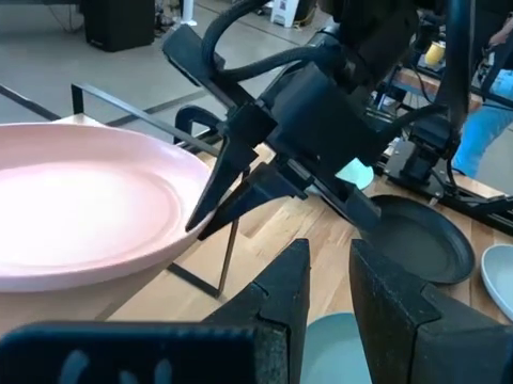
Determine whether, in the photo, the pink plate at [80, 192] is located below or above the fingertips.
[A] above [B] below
[A] above
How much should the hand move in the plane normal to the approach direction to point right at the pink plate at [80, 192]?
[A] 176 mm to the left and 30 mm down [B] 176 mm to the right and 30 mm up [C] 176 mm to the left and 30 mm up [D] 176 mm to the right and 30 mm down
[A] 176 mm to the left and 30 mm down
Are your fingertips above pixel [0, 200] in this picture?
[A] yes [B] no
[B] no
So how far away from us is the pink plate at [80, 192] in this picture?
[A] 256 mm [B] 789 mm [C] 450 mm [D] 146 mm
[A] 256 mm
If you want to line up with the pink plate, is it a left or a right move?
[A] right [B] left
[B] left
